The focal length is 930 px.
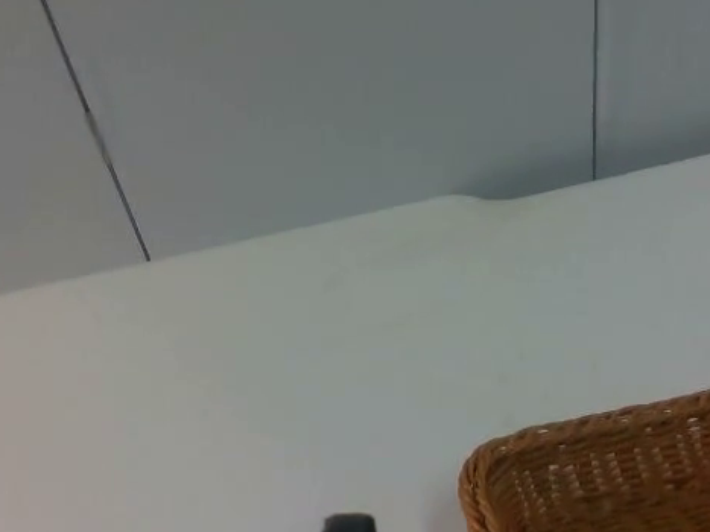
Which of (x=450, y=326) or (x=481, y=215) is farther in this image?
(x=481, y=215)

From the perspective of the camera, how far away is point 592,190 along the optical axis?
0.816 metres

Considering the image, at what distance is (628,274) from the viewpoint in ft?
2.345

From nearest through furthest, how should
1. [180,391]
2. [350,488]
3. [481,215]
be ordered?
[350,488]
[180,391]
[481,215]

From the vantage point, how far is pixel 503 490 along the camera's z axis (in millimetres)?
507

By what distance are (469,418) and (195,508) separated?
18.7 centimetres

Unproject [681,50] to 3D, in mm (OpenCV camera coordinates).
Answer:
(276, -181, 791)

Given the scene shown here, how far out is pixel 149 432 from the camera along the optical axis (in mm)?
661

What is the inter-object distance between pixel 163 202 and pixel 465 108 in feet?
0.884

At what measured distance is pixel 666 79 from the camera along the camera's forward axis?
2.641 ft

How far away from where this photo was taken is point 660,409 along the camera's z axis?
51.7cm

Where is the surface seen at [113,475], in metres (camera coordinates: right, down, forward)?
(-0.163, 0.141, 0.633)

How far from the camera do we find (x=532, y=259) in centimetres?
74.9

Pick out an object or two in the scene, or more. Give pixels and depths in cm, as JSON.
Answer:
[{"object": "basket", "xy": [637, 453], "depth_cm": 52.0}]

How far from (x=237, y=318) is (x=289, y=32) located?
0.226m

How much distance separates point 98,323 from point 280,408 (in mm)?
204

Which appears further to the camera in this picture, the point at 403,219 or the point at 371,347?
the point at 403,219

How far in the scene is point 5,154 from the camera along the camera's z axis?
0.763 metres
